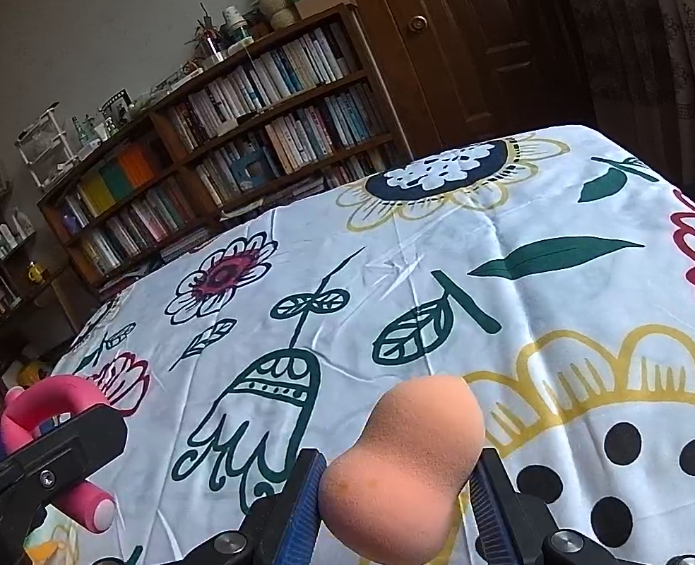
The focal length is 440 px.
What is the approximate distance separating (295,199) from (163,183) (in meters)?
0.593

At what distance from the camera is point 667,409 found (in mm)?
138

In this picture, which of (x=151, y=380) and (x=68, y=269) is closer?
(x=151, y=380)

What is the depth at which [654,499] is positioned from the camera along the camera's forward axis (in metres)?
0.112

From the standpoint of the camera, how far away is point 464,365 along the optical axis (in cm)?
21.2

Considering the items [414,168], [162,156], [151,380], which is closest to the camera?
[151,380]

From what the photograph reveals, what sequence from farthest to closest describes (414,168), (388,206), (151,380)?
(414,168), (388,206), (151,380)

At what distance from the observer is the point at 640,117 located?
1148mm

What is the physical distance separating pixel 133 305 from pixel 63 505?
0.490m

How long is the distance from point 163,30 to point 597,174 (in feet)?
5.963

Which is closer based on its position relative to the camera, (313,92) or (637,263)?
(637,263)

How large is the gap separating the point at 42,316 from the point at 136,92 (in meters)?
1.614

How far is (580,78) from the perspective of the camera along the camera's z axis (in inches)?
56.69

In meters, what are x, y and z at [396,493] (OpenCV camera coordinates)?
(0.010, 0.047, 0.088)

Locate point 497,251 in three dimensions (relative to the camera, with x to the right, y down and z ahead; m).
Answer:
(0.100, -0.023, 0.282)

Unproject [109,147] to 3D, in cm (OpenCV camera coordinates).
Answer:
(-103.0, -60.9, 161.1)

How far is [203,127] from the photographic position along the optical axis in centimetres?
158.5

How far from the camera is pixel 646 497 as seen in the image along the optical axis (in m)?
0.115

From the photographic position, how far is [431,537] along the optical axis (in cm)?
8.6

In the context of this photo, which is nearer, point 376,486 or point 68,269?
point 376,486

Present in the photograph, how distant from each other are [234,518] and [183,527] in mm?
37

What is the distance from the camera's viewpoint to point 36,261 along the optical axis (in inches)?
82.37

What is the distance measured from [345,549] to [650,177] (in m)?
0.342
